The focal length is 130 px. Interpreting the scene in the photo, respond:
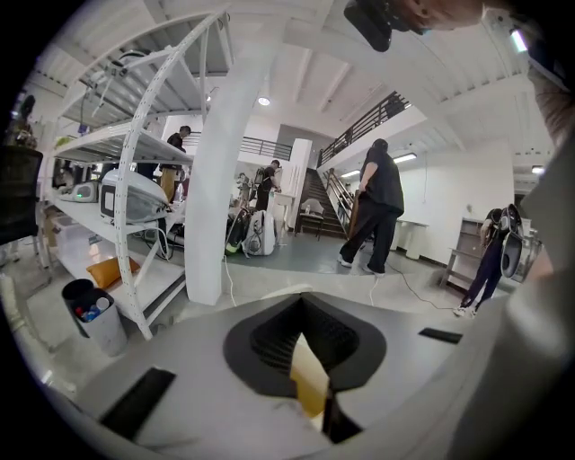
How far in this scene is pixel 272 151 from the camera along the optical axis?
5237mm

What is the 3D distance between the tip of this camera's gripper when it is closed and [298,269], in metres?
0.980

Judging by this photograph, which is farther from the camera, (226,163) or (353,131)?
(353,131)

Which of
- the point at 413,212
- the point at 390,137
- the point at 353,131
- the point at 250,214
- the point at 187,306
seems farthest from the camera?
the point at 353,131

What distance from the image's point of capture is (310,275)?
102.7cm

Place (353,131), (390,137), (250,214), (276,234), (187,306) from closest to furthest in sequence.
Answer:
(187,306)
(250,214)
(276,234)
(390,137)
(353,131)

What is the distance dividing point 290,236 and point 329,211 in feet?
5.764

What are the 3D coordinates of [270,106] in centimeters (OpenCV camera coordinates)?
(-96.0, -522.6, 470.5)

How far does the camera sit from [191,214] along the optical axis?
0.682 metres

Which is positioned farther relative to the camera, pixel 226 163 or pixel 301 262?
pixel 301 262

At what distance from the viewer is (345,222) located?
3.188 metres

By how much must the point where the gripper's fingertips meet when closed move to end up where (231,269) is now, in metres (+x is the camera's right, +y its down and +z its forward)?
(-0.459, 0.267, 0.807)

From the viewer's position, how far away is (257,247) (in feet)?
3.641

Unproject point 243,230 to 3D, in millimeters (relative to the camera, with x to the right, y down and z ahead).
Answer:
(-396, 32, 1056)

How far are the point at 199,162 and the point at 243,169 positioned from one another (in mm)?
5621

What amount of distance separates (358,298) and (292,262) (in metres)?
0.756

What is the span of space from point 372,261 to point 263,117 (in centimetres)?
654.9

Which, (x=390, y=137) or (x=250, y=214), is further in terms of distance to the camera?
(x=390, y=137)

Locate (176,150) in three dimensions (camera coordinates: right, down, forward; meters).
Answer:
(-0.592, -0.388, 0.508)

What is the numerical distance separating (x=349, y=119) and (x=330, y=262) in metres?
6.665

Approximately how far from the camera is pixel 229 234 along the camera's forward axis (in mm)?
961

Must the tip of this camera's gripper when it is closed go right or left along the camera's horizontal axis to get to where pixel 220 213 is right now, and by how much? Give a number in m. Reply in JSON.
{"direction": "left", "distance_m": 0.472}

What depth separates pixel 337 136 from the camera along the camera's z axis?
5461 millimetres

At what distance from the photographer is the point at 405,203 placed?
8.636 ft

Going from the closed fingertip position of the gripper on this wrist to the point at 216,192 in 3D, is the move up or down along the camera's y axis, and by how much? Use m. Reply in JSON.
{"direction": "up", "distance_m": 0.252}

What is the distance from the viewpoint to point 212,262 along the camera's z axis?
2.589 ft

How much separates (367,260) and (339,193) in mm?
2642
